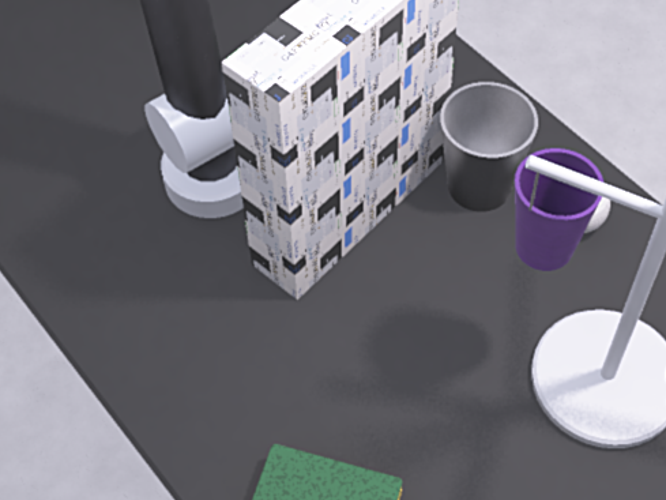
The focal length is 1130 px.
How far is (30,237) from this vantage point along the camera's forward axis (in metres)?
1.09

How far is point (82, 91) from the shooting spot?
46.97 inches

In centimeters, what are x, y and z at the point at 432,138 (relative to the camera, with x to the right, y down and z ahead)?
(9.5, -10.7, 107.6)

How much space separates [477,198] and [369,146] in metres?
0.15

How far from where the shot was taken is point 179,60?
95.0 cm

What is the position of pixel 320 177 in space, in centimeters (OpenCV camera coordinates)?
(-1.0, -6.0, 93.8)

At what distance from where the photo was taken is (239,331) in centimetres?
103.1

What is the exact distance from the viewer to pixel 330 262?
3.467 feet

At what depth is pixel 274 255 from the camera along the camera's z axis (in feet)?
3.33

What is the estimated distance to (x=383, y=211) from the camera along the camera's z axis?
1.09m

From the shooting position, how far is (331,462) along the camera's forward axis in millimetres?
934

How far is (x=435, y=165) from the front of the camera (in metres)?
1.12

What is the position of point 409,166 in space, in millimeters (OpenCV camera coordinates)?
(73, -79, 1072)
